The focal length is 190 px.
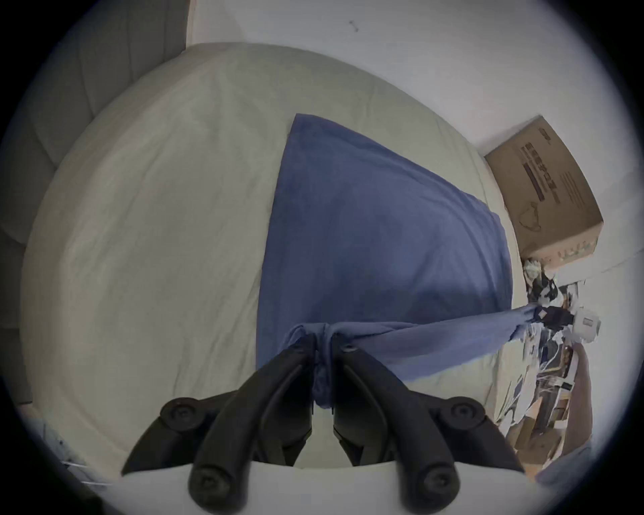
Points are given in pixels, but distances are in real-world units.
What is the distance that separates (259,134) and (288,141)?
4.3cm

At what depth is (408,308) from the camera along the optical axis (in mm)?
222

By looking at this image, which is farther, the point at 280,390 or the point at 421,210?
the point at 421,210

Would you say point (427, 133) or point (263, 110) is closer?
point (263, 110)

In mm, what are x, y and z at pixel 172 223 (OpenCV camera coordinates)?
(-153, -36, 155)

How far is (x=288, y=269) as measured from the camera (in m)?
0.18

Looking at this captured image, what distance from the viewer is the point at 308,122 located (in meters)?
0.26

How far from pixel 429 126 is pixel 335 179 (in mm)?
508

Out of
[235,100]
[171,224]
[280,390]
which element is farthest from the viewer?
[235,100]

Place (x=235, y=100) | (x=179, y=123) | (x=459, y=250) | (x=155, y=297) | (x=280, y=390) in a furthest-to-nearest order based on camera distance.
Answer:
1. (x=459, y=250)
2. (x=235, y=100)
3. (x=179, y=123)
4. (x=155, y=297)
5. (x=280, y=390)

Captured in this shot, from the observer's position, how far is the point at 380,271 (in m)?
0.22

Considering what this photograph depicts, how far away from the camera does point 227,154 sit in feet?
0.64

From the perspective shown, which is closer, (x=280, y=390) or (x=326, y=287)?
(x=280, y=390)

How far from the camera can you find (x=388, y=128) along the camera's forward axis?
337mm

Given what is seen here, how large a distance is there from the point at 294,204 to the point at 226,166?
98 mm

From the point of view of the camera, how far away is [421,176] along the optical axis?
0.32 m

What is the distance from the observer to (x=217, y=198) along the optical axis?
0.18 metres

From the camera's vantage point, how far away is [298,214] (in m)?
0.20

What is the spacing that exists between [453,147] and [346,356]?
0.73 m

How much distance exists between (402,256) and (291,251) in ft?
0.48

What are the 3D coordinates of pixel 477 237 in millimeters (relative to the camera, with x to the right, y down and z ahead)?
(354, -49, 339)

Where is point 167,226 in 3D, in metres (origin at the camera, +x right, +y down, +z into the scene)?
(-0.158, -0.032, 0.152)

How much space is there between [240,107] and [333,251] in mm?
276
